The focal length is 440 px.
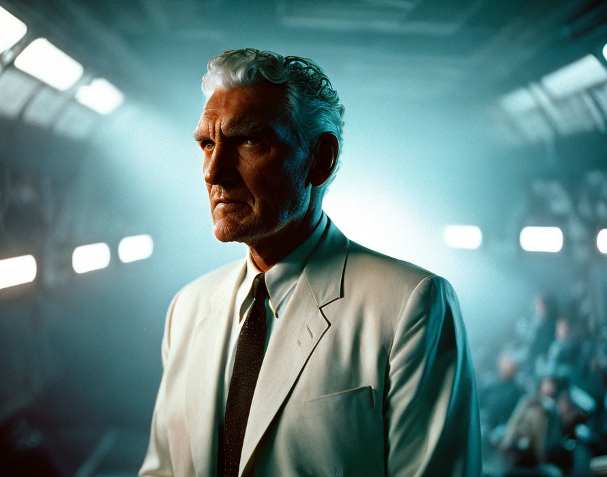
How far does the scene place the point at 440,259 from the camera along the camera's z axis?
239cm

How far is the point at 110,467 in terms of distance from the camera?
2218mm

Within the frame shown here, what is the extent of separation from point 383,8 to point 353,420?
5.83 feet

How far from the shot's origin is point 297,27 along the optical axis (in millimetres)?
2010

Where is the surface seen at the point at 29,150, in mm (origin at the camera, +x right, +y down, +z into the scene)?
(-1209, -390, 1936)

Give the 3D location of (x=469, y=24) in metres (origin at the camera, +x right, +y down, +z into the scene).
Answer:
(0.79, -1.02, 2.07)

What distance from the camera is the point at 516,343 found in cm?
285

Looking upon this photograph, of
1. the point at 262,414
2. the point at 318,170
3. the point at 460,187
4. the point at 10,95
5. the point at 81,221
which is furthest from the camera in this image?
the point at 460,187

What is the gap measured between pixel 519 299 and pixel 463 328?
2.19 metres

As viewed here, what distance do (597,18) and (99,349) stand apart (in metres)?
2.89

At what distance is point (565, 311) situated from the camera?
9.46ft

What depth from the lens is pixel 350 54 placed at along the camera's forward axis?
6.92 ft

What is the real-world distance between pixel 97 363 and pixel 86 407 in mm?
250

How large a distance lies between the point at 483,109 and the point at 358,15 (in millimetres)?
998

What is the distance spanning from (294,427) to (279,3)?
176cm

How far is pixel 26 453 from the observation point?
201 centimetres

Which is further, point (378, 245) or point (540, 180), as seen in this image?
point (540, 180)

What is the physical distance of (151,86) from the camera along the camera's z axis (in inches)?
80.8

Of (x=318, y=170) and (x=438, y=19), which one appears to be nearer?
(x=318, y=170)

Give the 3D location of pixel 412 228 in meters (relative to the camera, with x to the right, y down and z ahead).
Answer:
(0.57, -0.05, 2.29)

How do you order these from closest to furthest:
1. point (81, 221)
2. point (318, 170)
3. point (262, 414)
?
point (262, 414), point (318, 170), point (81, 221)

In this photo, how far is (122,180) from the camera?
6.91 feet

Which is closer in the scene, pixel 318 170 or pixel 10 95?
pixel 318 170
